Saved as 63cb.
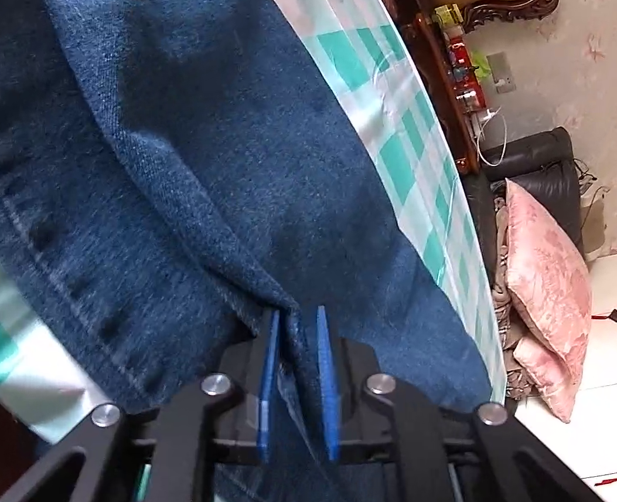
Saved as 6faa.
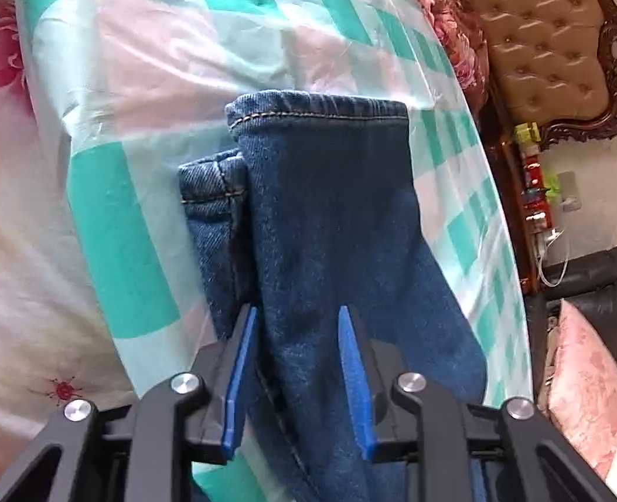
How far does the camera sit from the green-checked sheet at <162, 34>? 108 millimetres.
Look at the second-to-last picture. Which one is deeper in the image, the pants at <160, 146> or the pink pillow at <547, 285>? The pink pillow.
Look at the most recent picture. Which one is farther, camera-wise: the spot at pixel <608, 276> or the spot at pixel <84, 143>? The spot at pixel <608, 276>.
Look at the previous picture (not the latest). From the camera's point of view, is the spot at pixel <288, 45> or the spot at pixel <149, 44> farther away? The spot at pixel <288, 45>.
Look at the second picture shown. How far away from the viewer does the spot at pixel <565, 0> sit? 878 millimetres.
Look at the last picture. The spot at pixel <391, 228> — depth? 198 millimetres.
